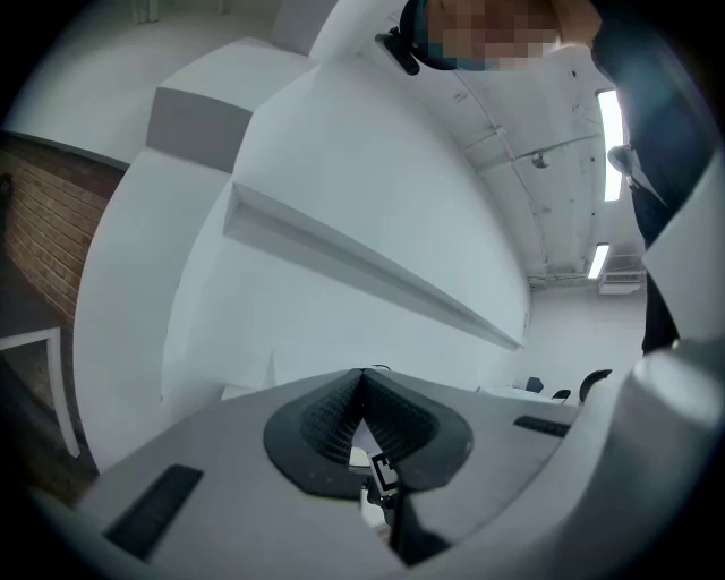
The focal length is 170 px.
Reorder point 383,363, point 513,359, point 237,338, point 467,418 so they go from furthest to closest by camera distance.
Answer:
point 513,359 > point 383,363 > point 237,338 > point 467,418

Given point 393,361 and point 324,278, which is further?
point 393,361

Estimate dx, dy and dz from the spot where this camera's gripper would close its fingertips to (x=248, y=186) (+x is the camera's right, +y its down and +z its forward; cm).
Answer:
(-37.9, -38.6, 34.1)

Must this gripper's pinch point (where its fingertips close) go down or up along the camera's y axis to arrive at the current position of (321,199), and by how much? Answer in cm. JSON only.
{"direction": "up", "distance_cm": 38.0}

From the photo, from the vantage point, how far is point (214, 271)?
1.708 feet

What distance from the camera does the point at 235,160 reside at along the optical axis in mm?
370

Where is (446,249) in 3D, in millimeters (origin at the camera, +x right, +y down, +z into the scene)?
(541, -242, 1013)

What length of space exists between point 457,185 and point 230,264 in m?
1.627

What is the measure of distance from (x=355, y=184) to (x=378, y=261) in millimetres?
362

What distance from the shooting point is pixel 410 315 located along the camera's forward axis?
1.033 m

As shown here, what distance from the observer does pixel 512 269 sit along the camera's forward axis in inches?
81.79

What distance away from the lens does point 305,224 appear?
0.636 m

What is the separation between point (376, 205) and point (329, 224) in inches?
10.27

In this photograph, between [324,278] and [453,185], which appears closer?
[324,278]

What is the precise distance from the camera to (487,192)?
1667 mm

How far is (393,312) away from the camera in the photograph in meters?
0.962

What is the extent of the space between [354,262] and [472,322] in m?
1.403

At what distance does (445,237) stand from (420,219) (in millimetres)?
256

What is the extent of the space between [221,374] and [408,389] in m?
0.755

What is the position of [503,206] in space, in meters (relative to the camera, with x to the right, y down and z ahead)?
(1.976, -1.134, 1.855)

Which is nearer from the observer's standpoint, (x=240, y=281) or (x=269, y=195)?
(x=269, y=195)

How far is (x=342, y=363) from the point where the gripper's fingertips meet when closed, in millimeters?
742

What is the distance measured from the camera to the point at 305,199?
55.5cm

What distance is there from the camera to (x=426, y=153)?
0.985m

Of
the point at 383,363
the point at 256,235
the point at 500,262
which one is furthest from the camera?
the point at 500,262

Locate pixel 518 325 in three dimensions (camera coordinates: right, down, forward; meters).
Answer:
(2.748, 0.672, 2.356)

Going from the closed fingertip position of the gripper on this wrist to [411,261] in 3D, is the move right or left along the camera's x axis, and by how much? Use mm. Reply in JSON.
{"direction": "right", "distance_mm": 239}
